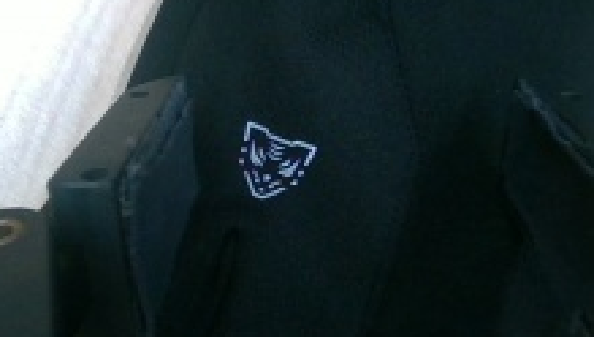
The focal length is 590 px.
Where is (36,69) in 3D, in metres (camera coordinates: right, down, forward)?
(-0.054, -0.021, 0.123)

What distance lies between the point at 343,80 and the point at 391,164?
0.055 ft

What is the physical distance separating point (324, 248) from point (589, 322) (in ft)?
0.13

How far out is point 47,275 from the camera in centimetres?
6.4

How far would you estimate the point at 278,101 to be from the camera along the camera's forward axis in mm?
101

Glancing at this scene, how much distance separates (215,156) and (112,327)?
34mm

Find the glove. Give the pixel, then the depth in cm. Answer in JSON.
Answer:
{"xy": [443, 50], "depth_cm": 10.5}

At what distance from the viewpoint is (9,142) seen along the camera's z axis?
0.394ft

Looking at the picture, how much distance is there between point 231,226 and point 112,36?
0.179 feet

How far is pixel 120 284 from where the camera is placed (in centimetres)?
7.6

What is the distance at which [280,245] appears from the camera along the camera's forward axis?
0.10 metres

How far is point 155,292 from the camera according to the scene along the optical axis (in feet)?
0.27

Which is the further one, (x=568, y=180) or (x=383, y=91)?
(x=383, y=91)

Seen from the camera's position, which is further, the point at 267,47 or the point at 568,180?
the point at 267,47

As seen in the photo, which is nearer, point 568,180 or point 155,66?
point 568,180

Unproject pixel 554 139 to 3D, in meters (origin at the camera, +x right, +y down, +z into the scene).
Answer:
(0.038, -0.004, 0.085)

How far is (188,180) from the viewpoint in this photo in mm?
97

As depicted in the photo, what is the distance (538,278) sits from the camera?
0.10m
